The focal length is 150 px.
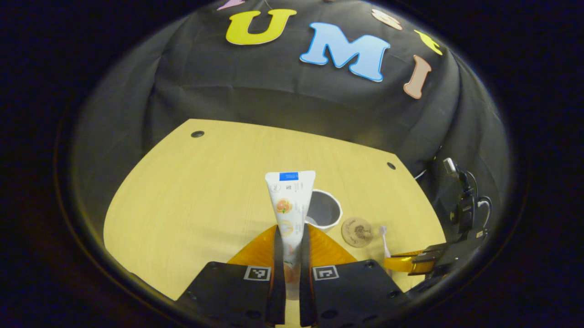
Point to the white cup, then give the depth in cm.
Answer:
(325, 210), 28.2 cm

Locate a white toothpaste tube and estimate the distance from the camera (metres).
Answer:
(290, 205), 0.107 metres

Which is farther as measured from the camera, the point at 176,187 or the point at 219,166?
the point at 219,166

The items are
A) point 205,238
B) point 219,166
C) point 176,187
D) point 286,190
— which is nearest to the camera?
point 286,190

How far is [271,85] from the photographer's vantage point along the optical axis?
0.573 m

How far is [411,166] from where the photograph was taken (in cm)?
73.1

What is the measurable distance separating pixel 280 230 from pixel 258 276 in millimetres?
57

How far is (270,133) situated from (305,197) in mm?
589

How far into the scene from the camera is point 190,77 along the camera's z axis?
0.501 m

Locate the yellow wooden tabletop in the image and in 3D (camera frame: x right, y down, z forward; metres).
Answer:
[200, 191], at (-0.241, 0.069, 0.330)

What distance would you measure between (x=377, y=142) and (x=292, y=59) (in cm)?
65.8

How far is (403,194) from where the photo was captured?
1.586 feet

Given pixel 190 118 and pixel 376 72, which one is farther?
pixel 190 118

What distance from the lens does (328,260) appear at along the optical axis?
0.252ft

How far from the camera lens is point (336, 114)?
2.106ft

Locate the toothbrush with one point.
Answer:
(383,233)

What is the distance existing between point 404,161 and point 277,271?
100.7cm

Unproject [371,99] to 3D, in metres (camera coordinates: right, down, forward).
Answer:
(0.395, -0.389, 0.567)

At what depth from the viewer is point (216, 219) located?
0.934ft

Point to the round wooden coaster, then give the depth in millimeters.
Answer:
[356,231], 328 millimeters

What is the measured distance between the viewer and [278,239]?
0.358ft

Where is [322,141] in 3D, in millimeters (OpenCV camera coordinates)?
(147, -145, 681)
